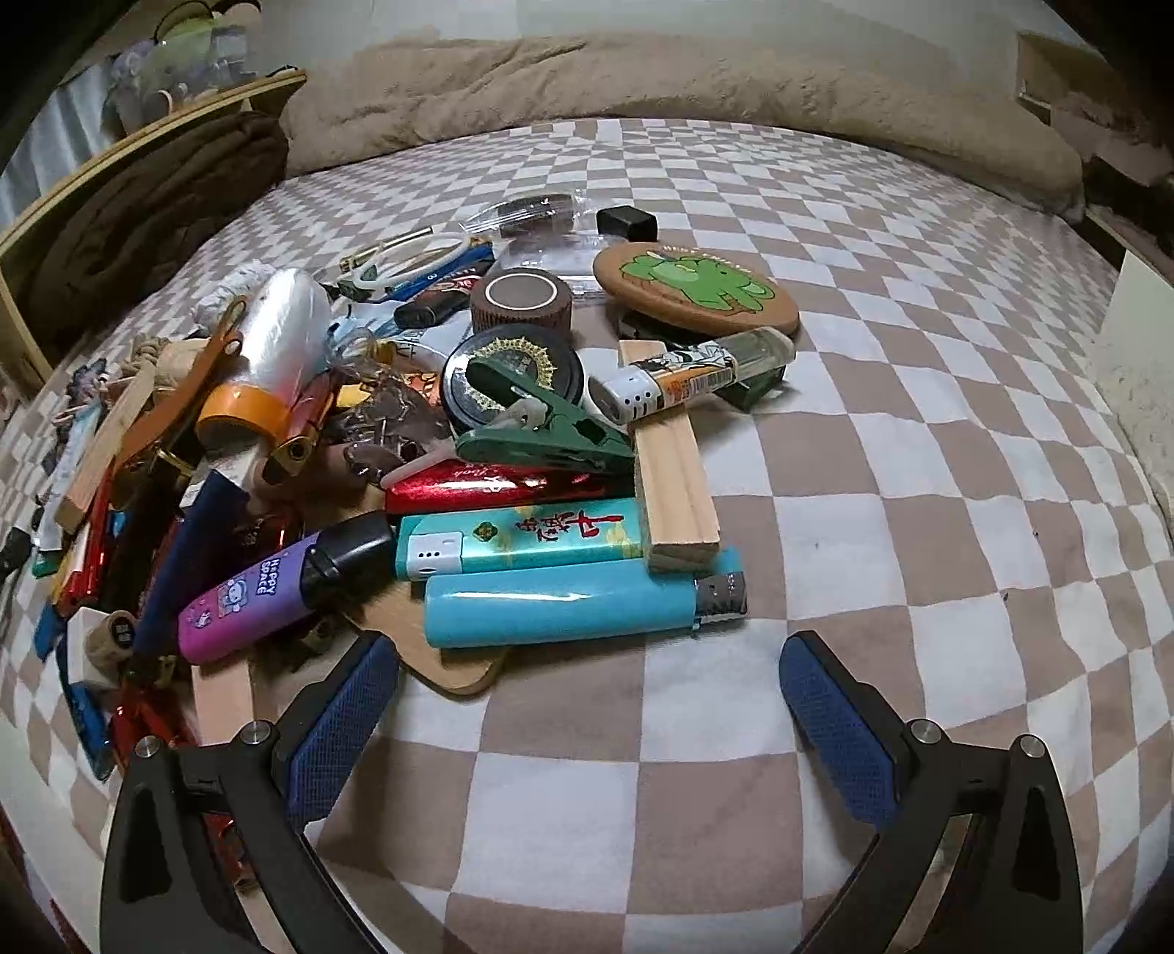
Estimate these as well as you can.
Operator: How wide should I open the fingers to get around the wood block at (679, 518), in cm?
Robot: I'd put it at 1.9 cm.
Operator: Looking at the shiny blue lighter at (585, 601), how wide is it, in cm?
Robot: Roughly 1.8 cm.
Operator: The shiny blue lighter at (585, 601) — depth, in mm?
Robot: The camera is 107 mm from the shiny blue lighter at (585, 601).
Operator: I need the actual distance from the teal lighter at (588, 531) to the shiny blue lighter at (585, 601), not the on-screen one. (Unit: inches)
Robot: It's about 0.8 in.
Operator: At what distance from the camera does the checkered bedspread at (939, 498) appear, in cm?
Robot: Maybe 12.3 cm.
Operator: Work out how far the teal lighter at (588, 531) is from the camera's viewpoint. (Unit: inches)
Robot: About 4.8 in.
